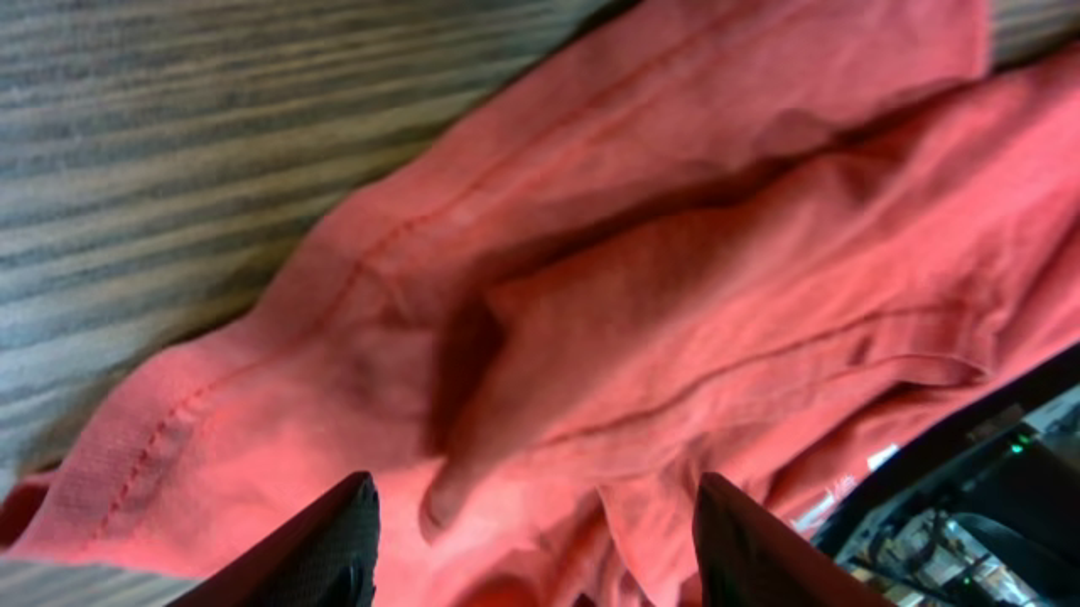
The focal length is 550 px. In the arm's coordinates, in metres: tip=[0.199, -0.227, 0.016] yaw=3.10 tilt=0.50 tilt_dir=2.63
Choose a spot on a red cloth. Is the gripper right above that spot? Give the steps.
Red cloth: at (591, 314)
Going straight down, the gripper lands at: (500, 430)
Error right in the image ≈ 0.020 m
Error up in the image ≈ 0.021 m
Image right, in the arm's axes = (cos(yaw), sin(yaw)) = (cos(3.10), sin(3.10)) = (-0.999, 0.042)
Image up, in the arm's axes = (-sin(yaw), cos(yaw)) = (-0.042, -0.999)
Move = error right × image right + error up × image up = 0.020 × (-0.999, 0.042) + 0.021 × (-0.042, -0.999) = (-0.021, -0.020) m
New position = tip + move = (0.199, -0.227) + (-0.021, -0.020) = (0.178, -0.247) m
Length of the move = √((-0.021)² + (-0.020)²) = 0.029 m
Lined up (within 0.02 m)? 0.029 ≥ 0.02, so no
